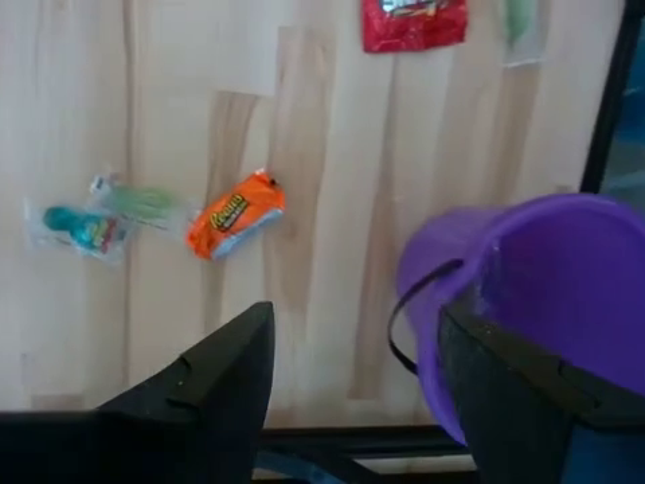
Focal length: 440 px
> Find the true width of the small orange packet.
approx. 1.4 inches
> What is the true length of the small orange packet, not its size in pixels?
approx. 3.1 inches
